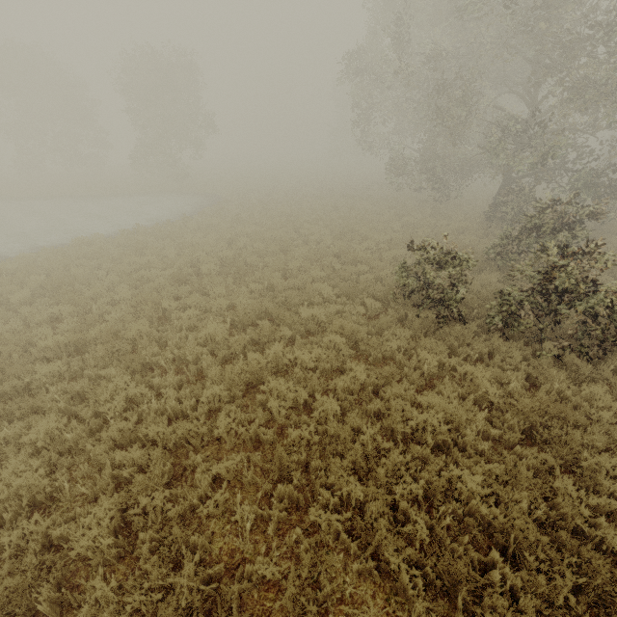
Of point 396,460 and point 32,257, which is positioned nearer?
point 396,460

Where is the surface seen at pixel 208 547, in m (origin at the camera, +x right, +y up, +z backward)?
(-1.34, -3.20, -4.14)

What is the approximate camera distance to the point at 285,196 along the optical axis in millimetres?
25297

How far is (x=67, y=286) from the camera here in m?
10.6

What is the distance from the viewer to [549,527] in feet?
13.4

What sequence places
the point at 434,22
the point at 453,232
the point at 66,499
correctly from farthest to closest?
1. the point at 434,22
2. the point at 453,232
3. the point at 66,499

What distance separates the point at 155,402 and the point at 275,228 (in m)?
12.0

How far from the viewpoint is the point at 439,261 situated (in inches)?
336

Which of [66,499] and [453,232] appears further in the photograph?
[453,232]

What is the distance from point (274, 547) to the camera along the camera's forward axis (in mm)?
4047

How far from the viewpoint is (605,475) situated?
4656mm

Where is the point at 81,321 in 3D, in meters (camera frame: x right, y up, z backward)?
(-6.63, -0.38, -9.02)

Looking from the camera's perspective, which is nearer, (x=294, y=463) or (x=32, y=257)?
(x=294, y=463)

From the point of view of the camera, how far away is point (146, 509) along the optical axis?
463 cm

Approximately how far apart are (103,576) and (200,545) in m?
1.24

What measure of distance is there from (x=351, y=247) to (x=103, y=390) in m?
11.6

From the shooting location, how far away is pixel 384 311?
9812 mm

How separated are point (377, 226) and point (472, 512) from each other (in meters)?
15.0

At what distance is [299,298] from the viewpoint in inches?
381

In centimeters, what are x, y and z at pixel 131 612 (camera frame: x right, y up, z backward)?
(-206, -354, -359)

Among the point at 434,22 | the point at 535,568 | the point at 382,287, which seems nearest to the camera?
the point at 535,568
